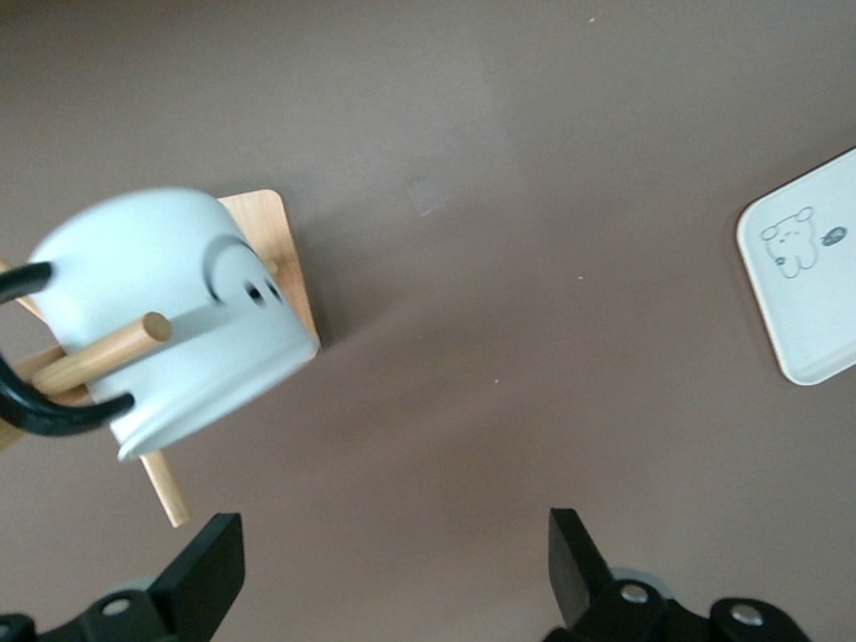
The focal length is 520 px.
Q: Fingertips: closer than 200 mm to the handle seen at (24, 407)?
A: yes
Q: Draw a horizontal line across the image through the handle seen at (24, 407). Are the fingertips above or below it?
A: below
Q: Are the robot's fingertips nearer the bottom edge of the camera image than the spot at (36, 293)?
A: yes
